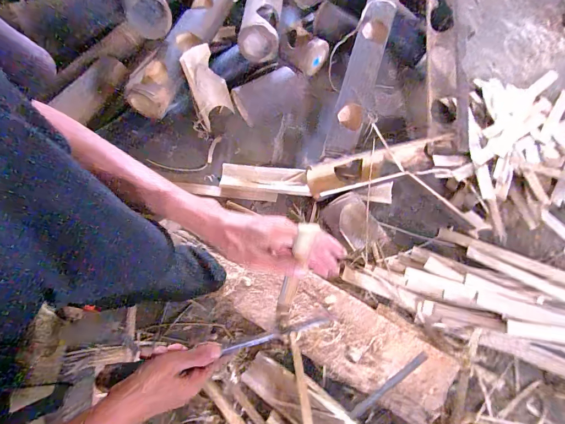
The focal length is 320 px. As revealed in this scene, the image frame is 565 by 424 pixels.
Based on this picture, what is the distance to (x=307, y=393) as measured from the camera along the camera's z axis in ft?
1.598

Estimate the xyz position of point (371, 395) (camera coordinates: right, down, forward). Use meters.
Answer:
(0.136, 0.280, 0.485)

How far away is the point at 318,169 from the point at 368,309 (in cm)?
26.6

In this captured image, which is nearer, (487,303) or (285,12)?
(487,303)

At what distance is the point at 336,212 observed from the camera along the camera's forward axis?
57.9 cm

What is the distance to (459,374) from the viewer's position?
0.530 meters

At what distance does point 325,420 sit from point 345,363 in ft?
0.276

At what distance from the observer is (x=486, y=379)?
1.751 feet

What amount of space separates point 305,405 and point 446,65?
735mm

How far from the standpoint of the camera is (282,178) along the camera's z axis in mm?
645

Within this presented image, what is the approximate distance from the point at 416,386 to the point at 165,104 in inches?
24.83

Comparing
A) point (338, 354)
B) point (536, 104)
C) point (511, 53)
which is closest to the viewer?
point (338, 354)

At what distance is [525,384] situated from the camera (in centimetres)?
53.5

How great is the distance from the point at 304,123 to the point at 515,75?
20.97 inches

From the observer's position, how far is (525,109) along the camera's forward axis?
70.1 cm

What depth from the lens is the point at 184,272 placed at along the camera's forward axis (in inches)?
20.06

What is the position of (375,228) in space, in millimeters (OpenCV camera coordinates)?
(176, 32, 599)

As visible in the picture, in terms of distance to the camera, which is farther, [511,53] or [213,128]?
[511,53]

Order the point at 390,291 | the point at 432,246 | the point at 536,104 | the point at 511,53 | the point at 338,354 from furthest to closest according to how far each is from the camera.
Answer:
1. the point at 511,53
2. the point at 536,104
3. the point at 432,246
4. the point at 390,291
5. the point at 338,354

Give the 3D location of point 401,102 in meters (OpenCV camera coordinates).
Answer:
(0.268, -0.247, 0.718)

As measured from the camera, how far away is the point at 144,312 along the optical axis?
477 mm

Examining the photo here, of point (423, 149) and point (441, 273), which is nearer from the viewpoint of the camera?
point (441, 273)

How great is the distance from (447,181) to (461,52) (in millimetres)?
305
